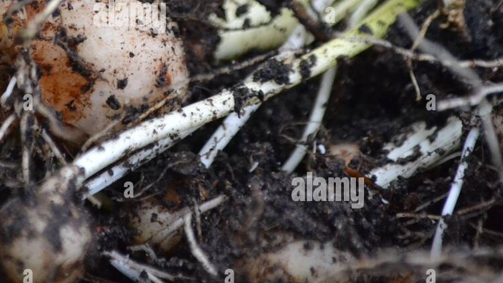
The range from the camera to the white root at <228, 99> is 115 millimetres.
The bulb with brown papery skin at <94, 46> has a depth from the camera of 110 millimetres.
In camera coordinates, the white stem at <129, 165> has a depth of 112 millimetres.
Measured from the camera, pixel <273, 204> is 110 millimetres away.
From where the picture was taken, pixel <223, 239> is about 110 millimetres away.
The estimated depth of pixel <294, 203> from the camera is 110 millimetres.
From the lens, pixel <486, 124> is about 109 millimetres away.
